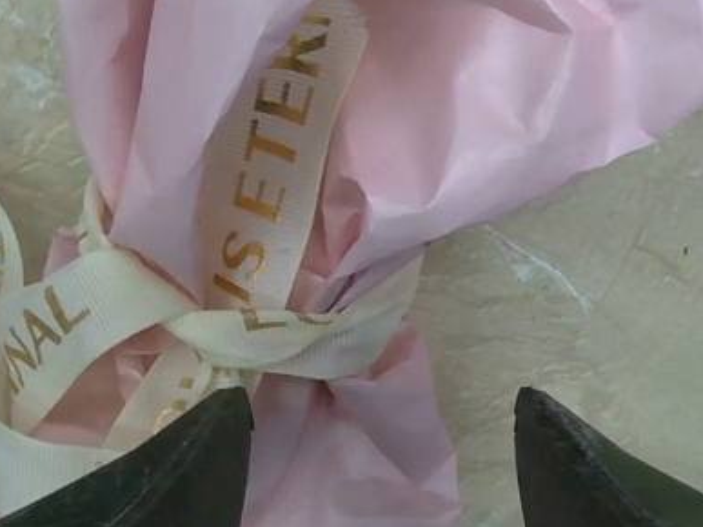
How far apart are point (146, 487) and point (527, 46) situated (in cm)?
8.3

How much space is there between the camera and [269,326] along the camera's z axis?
0.478 feet

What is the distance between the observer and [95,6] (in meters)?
0.137

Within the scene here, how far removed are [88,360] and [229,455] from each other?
0.036m

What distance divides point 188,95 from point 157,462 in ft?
0.195

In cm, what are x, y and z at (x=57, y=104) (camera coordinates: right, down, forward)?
(-7.6, -4.1, 21.0)

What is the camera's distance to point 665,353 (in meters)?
0.225

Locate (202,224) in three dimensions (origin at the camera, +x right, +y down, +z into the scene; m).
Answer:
(-0.027, -0.007, 0.145)

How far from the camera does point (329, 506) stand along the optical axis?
18.6cm

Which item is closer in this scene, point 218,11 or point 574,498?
point 574,498

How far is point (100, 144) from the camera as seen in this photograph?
0.144 meters

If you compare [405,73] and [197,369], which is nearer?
[405,73]

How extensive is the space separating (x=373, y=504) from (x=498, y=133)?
10.2 centimetres

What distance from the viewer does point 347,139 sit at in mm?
134

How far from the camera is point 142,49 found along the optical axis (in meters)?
0.141

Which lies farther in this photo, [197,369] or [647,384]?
[647,384]

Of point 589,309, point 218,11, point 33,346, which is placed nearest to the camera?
point 218,11

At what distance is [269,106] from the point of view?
139 mm

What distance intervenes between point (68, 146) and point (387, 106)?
0.115 meters

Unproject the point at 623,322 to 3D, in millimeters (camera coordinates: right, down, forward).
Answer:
(79, 17, 223)

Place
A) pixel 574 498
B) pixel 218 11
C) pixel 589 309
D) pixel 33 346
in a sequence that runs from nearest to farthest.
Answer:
pixel 574 498 → pixel 218 11 → pixel 33 346 → pixel 589 309

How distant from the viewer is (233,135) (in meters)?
0.142

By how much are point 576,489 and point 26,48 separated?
177mm
